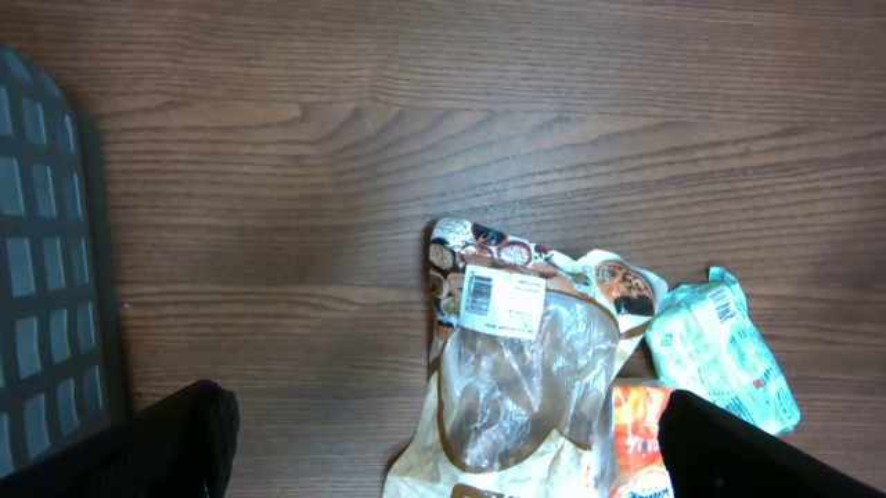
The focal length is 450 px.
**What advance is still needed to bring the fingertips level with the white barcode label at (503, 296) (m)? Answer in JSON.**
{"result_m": 0.160}

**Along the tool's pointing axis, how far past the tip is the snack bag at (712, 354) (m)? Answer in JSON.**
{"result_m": 0.179}

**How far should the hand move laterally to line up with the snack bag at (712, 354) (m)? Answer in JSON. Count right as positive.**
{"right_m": 0.188}

